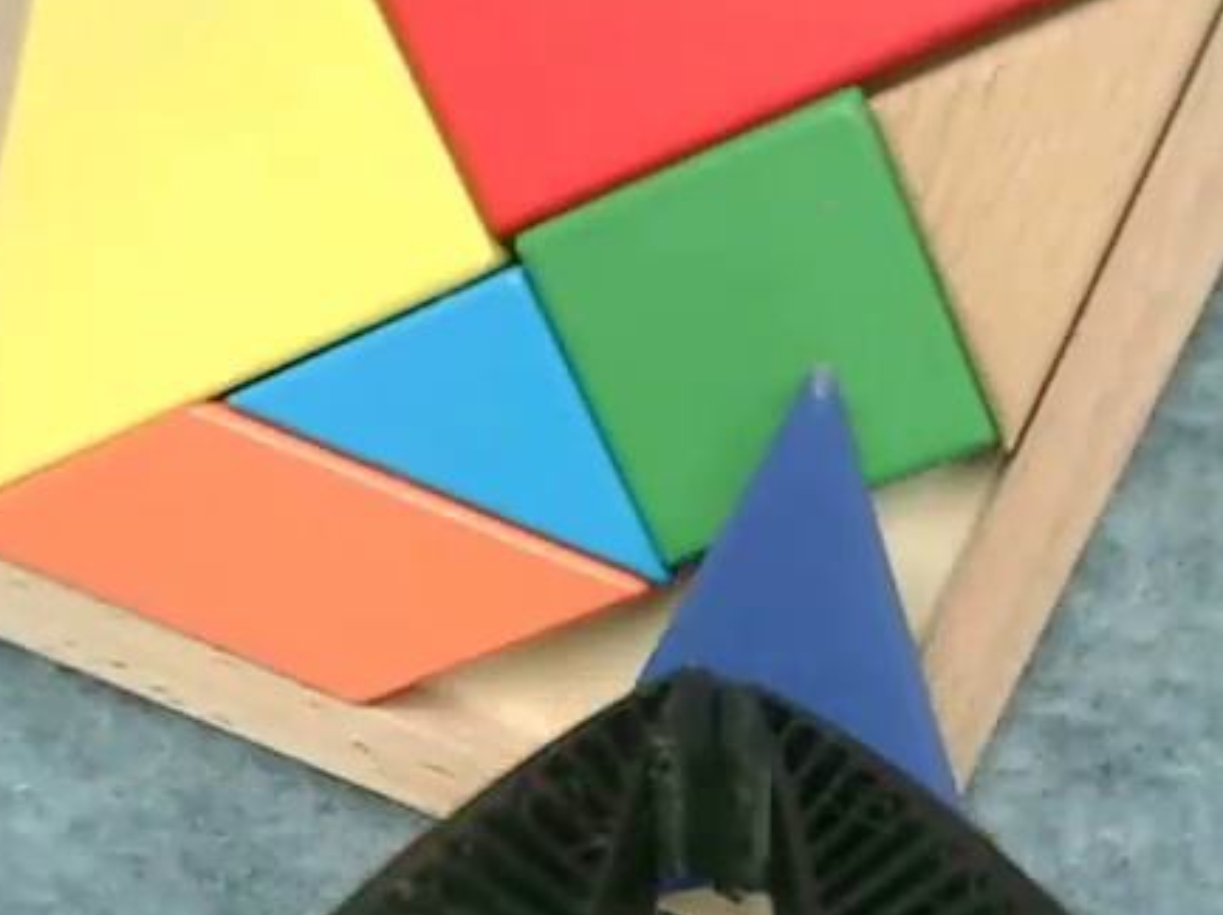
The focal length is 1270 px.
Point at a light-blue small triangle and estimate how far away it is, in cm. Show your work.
Position in the image: (464, 399)
Endpoints: (444, 492), (530, 283)
Size in the image = √((530 - 444)² + (492 - 283)²) = 226 px
Physical size ≈ 2.2 cm
Distance from the camera = focal length × physical size / size in the image = 1270 × 2.2 / 226 = 12.4 cm
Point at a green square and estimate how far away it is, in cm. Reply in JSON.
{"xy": [747, 314], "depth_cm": 11.7}
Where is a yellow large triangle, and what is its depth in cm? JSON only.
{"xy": [210, 165], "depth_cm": 11.8}
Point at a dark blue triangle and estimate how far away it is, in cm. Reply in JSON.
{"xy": [800, 588], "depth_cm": 11.4}
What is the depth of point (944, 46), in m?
0.111
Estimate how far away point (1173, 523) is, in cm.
12.8
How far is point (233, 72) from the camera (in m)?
0.115
